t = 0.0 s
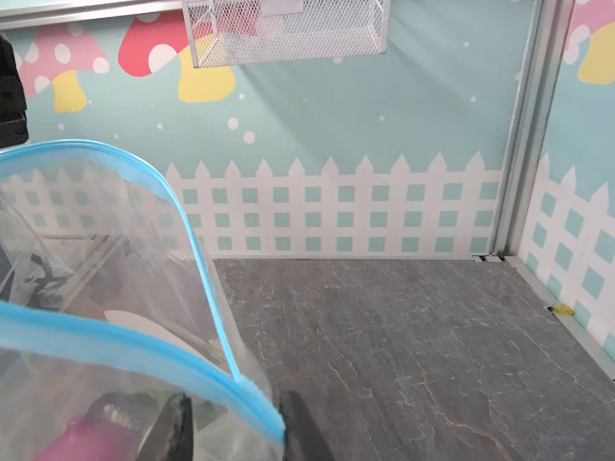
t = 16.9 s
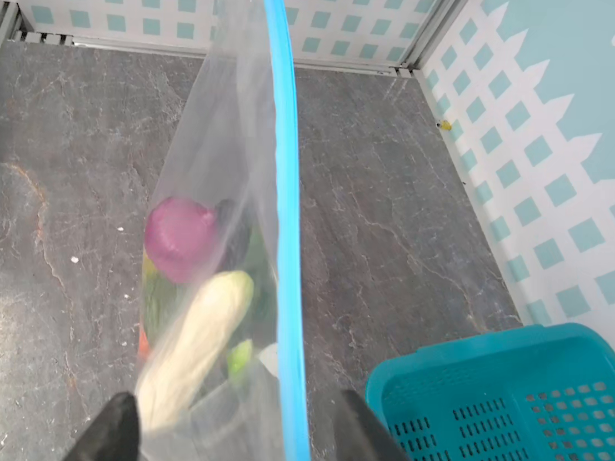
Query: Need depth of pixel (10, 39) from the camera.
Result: 0.477 m
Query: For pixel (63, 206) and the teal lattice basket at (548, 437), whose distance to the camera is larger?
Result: the teal lattice basket at (548, 437)
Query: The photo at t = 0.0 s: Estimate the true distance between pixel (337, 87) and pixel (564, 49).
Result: 0.313 m
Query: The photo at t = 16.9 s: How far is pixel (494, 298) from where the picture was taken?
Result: 0.549 m
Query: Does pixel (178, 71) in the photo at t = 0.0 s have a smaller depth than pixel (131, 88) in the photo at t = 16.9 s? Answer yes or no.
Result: no
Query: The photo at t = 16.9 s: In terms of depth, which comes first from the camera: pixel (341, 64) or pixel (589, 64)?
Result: pixel (589, 64)
